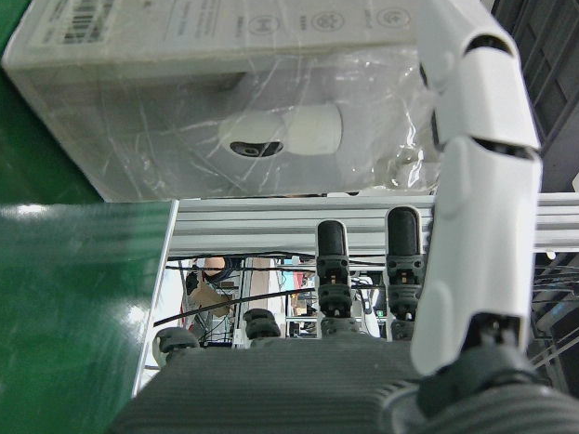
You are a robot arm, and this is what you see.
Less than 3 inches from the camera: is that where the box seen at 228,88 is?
No
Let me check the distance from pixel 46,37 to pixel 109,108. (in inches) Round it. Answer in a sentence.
That's roughly 1 inch.
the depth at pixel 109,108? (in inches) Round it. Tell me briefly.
Looks like 6 inches.
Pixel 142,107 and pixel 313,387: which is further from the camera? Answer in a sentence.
It's pixel 142,107.
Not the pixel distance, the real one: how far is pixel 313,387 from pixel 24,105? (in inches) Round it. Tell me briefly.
About 6 inches.
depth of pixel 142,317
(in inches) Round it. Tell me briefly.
Roughly 10 inches from the viewpoint.
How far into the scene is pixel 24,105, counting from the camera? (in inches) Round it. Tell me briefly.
Maybe 6 inches.
